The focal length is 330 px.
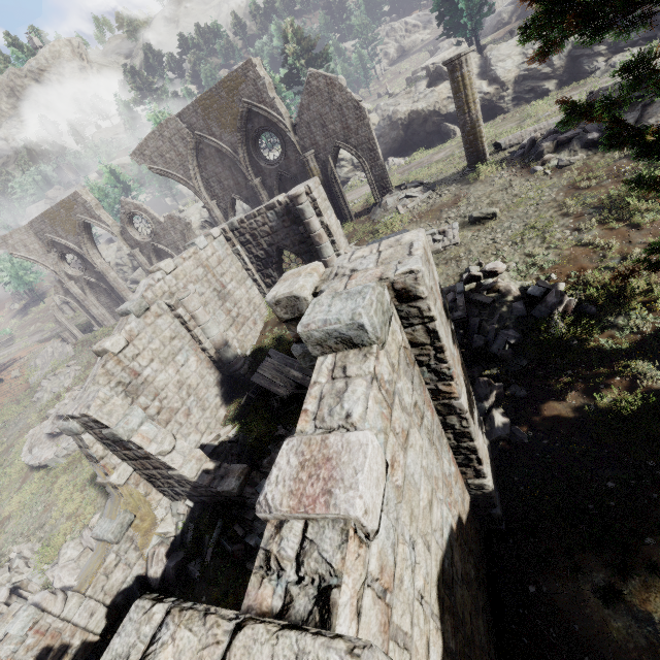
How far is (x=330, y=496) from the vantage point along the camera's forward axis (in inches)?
79.6

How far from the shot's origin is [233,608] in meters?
8.11

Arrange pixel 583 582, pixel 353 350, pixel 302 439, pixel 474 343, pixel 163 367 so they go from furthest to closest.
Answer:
1. pixel 163 367
2. pixel 474 343
3. pixel 583 582
4. pixel 353 350
5. pixel 302 439

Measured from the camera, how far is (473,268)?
11.6 meters

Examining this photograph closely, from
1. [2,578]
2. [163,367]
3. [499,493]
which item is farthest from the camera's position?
[2,578]

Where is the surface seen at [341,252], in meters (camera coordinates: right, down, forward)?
(0.53, -3.45, 14.62)

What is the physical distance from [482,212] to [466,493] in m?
11.2

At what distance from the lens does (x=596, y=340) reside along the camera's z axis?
26.2 ft

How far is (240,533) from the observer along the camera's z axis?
9.06 metres

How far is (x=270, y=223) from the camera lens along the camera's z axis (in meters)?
14.9

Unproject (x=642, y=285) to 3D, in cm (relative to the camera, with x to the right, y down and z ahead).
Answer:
(789, -113, 832)

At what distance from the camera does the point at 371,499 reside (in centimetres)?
209

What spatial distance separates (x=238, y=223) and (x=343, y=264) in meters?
12.3

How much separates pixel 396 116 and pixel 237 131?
51.1 ft

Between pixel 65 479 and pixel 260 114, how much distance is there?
21283mm

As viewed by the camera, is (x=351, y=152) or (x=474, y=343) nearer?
(x=474, y=343)

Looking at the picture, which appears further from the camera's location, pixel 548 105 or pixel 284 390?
pixel 548 105

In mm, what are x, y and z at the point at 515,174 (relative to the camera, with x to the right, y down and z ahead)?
(8028, -6731, 14312)

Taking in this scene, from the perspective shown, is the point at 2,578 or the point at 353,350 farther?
the point at 2,578

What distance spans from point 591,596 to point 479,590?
6.58 feet

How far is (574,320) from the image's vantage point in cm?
842

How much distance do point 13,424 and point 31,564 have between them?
51.9 ft

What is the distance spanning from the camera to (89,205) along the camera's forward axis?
23.7 m
